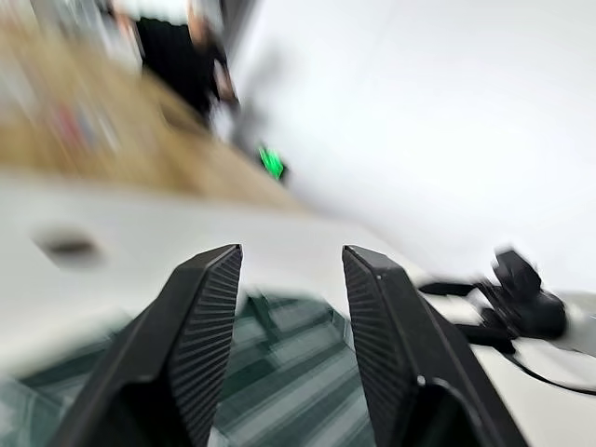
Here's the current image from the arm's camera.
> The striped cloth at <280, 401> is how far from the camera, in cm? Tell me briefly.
The distance from the camera to the striped cloth at <280, 401> is 23.9 cm.
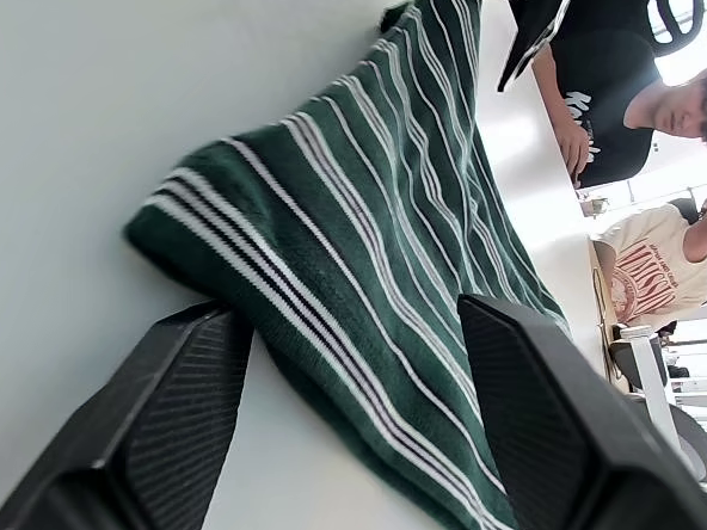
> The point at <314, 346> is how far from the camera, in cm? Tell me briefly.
The distance from the camera to the point at <314, 346> is 9.3 cm.
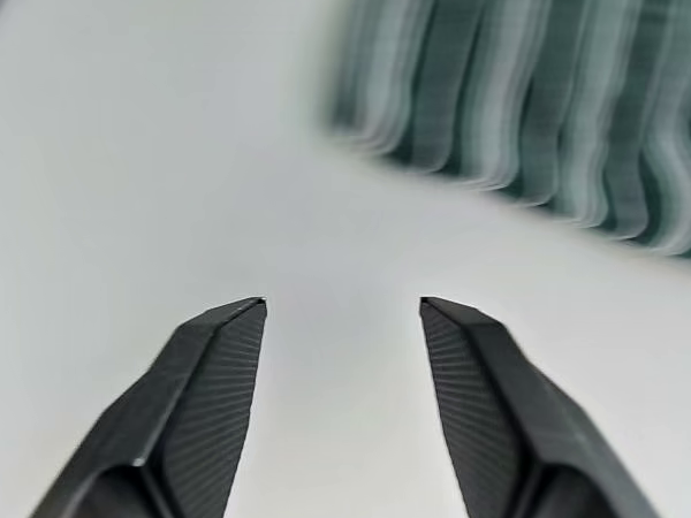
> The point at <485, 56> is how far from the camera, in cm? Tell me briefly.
The distance from the camera to the point at <485, 56> is 15.4 cm.
